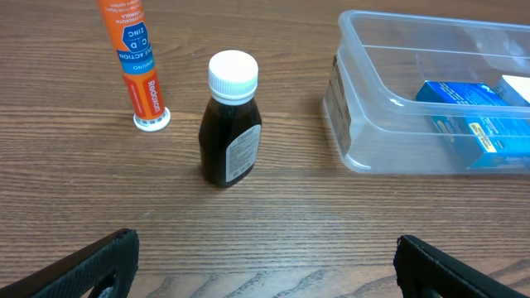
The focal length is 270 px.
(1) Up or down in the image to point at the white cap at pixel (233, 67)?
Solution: Up.
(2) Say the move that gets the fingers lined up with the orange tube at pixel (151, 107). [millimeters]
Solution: Left 103 mm and up 1 mm.
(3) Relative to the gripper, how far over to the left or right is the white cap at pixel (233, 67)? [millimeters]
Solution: Left 19 mm.
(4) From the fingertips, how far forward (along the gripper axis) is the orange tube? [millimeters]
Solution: About 163 mm.
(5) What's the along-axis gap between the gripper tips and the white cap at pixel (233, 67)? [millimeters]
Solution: About 91 mm.
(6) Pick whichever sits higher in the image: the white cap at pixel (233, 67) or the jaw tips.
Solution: The white cap at pixel (233, 67).
